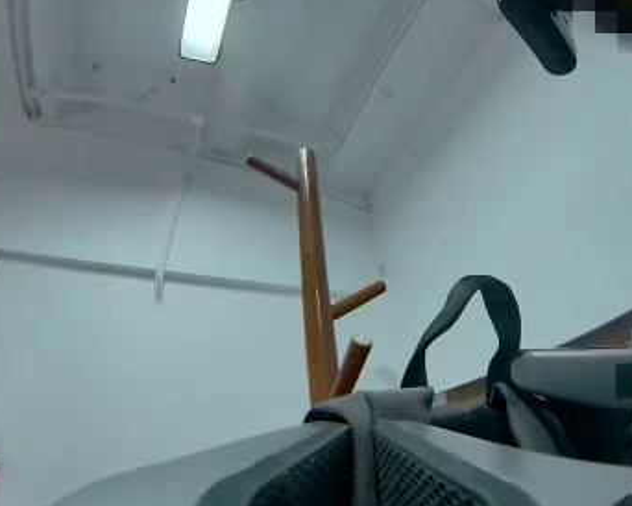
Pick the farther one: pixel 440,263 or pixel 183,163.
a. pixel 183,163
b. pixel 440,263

a.

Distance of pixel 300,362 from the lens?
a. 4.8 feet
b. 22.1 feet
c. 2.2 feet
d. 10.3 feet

a.

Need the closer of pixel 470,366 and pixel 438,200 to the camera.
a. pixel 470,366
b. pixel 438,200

a.

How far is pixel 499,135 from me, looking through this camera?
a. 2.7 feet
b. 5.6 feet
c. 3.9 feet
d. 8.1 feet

c.

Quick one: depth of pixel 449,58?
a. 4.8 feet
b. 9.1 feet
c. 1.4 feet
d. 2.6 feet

a.

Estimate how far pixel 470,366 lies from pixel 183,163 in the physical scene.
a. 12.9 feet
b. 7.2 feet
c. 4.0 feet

b.

